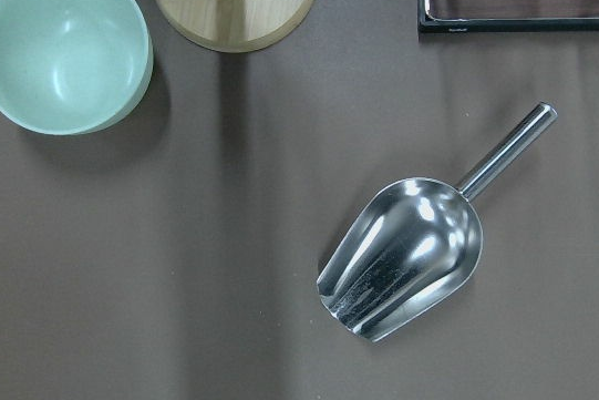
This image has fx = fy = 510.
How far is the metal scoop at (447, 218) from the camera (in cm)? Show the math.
True size ≈ 8.1 cm
Edges: (417, 177), (478, 262)
Size in pixels = √((478 − 417)² + (262 − 177)²) = 105 px
Distance from the camera = focal length × true size ÷ size in pixels = 510 × 8.1 ÷ 105 = 39.3 cm
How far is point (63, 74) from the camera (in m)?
0.44
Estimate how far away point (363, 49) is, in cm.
44.9
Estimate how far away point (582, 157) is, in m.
0.44
